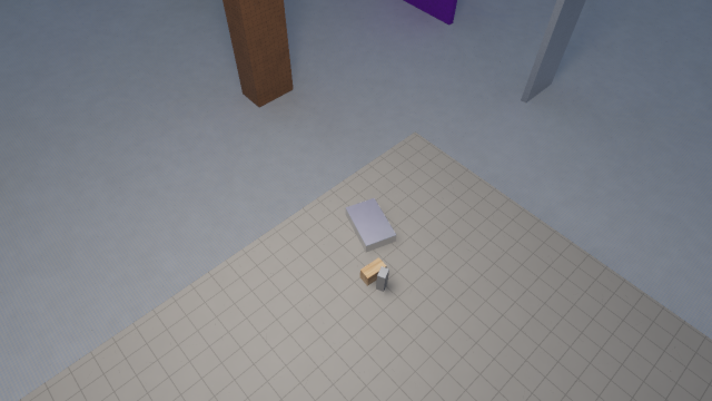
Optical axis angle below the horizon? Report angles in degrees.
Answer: 51°.
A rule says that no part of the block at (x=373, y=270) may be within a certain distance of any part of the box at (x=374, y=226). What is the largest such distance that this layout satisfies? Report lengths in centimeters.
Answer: 4.3cm.
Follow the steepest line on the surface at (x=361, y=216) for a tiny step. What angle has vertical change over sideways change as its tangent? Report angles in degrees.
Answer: 0°.
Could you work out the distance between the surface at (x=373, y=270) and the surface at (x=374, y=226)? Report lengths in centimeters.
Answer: 12.5cm.
